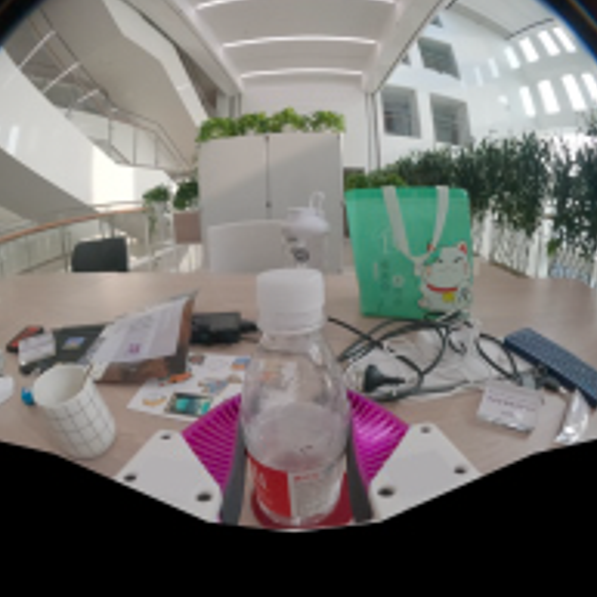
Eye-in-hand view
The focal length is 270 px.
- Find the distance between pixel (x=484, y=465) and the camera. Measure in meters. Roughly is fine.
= 0.17
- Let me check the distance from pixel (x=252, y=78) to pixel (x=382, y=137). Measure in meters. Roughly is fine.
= 3.96
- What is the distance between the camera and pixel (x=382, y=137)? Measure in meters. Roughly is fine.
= 5.61
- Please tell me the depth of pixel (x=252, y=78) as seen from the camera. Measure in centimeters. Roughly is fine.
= 552
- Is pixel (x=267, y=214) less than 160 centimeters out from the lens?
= No.
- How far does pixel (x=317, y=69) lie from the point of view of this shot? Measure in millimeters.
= 5044
